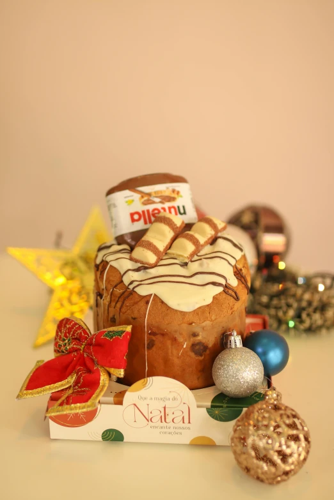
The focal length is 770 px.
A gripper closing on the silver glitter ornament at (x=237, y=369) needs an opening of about 3.8 cm.
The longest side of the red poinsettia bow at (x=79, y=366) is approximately 10.2 cm.
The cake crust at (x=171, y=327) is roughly 11.8 cm across.
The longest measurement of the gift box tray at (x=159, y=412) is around 16.4 cm.
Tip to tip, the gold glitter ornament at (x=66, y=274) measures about 15.5 cm.
